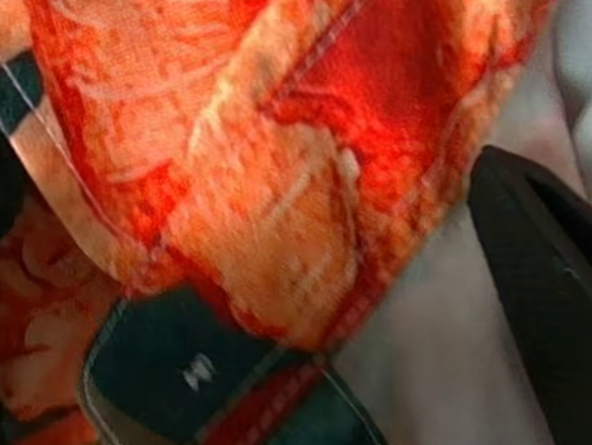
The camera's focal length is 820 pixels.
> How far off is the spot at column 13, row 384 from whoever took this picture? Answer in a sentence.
The camera sees the spot at column 13, row 384 at a depth of 128 mm.
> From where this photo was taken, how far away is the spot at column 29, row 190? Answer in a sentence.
The spot at column 29, row 190 lies at roughly 130 mm from the camera.
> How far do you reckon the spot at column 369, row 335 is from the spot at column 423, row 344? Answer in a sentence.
The estimated distance from the spot at column 423, row 344 to the spot at column 369, row 335 is 8 mm.
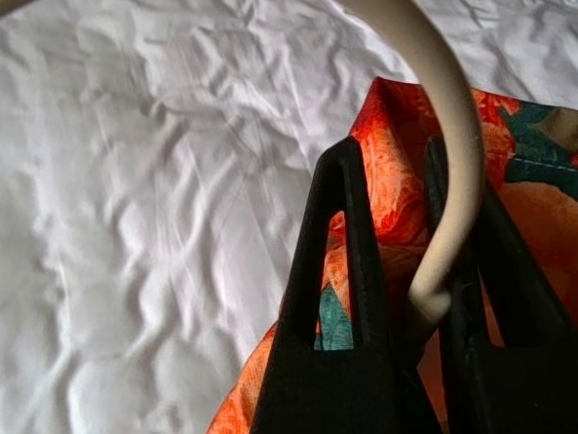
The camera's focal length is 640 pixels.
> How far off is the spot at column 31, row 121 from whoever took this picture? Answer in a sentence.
The camera sees the spot at column 31, row 121 at a depth of 606 mm.
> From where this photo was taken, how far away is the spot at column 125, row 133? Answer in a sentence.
The spot at column 125, row 133 lies at roughly 602 mm from the camera.
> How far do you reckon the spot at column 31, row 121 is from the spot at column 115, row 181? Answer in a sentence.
The estimated distance from the spot at column 115, row 181 to the spot at column 31, row 121 is 109 mm.
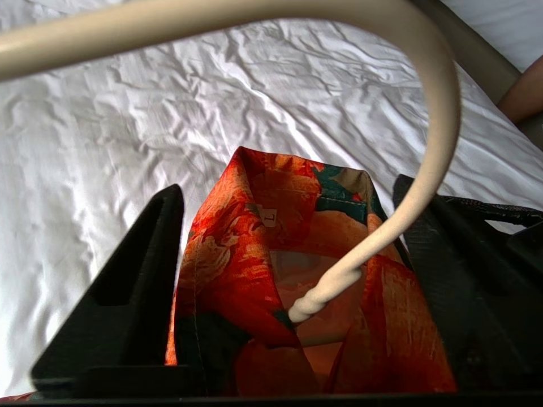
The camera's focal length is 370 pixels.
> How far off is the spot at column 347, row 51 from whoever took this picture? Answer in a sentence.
The camera sees the spot at column 347, row 51 at a depth of 801 mm.
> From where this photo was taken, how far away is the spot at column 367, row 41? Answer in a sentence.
The spot at column 367, row 41 lies at roughly 829 mm from the camera.
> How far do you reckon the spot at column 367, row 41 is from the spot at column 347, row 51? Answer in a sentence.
The estimated distance from the spot at column 347, row 51 to the spot at column 367, row 41 is 67 mm.
